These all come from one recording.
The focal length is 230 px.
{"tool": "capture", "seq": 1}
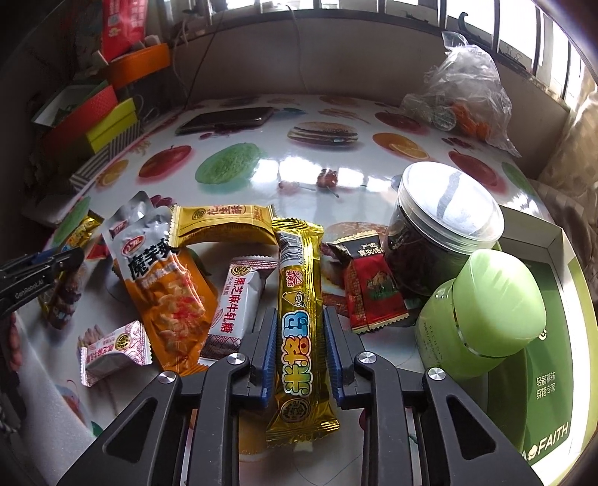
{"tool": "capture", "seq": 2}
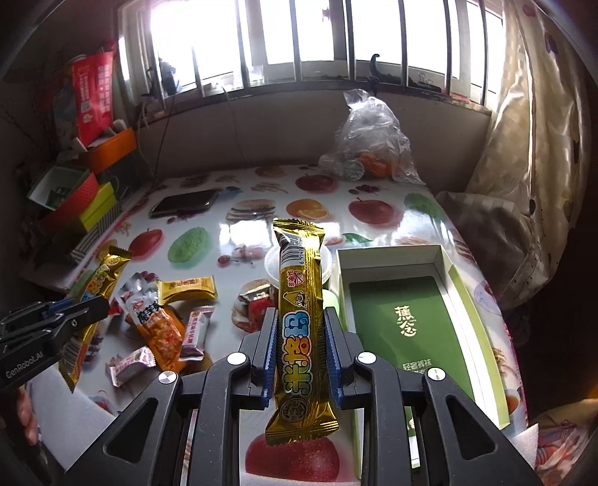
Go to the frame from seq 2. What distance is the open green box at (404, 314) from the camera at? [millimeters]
236
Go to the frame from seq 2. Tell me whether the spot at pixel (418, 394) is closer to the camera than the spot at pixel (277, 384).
Yes.
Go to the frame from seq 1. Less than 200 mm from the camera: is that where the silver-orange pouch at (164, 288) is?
Yes.
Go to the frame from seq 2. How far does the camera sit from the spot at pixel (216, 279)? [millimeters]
303
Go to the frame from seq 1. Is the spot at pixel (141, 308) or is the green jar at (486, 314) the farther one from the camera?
spot at pixel (141, 308)
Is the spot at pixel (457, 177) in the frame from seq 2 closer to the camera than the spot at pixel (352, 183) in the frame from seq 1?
No.
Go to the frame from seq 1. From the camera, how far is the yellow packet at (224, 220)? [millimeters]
148
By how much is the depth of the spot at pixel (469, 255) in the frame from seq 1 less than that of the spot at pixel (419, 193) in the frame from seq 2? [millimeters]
335
